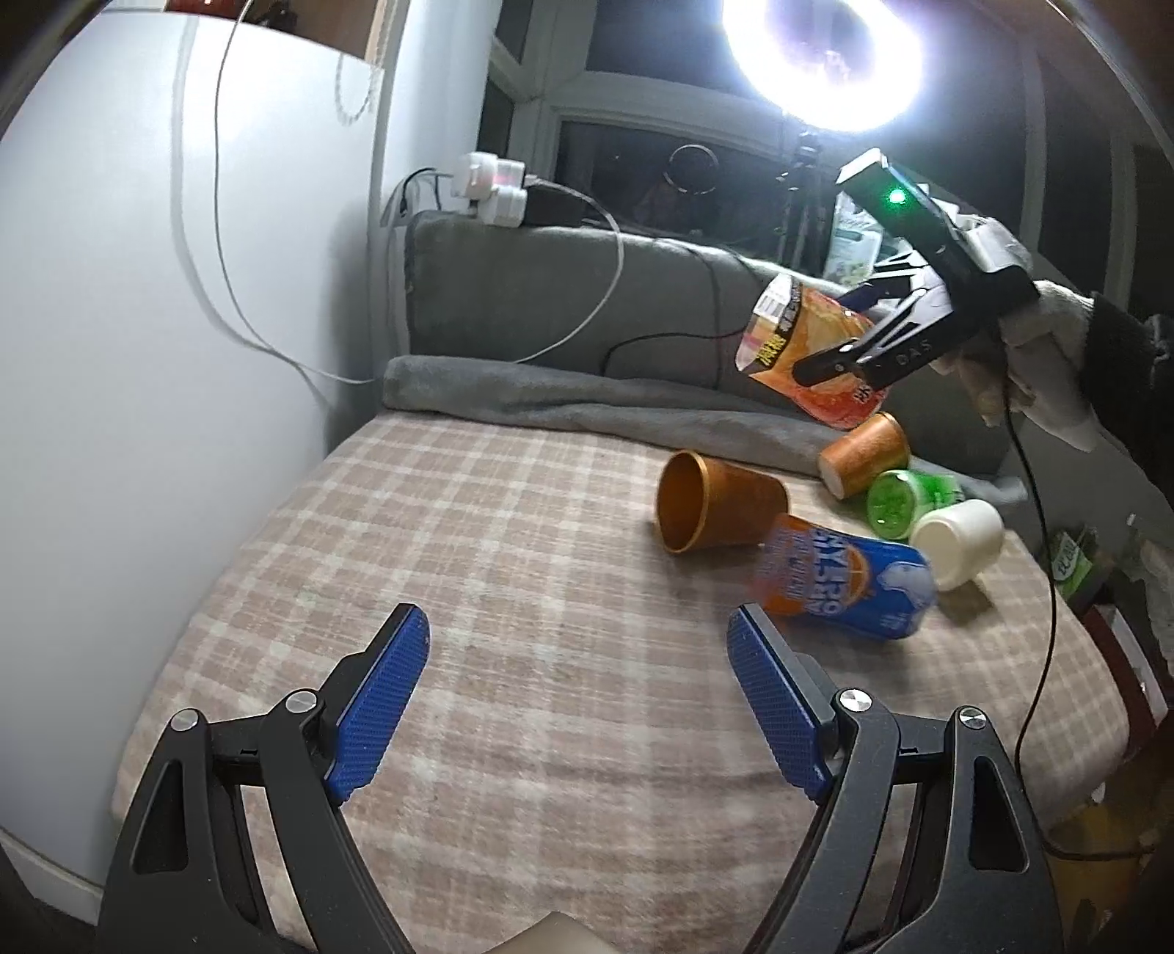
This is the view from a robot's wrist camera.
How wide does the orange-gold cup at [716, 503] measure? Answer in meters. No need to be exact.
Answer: 0.06m
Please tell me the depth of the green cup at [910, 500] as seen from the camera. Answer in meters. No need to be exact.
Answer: 0.33m
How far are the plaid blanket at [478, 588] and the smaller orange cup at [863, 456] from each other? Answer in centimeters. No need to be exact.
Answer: 36cm
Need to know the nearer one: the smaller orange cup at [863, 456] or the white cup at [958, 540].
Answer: The white cup
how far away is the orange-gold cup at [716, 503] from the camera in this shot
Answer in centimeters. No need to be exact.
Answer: 28cm
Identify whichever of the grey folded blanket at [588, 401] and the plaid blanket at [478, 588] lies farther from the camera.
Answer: The grey folded blanket
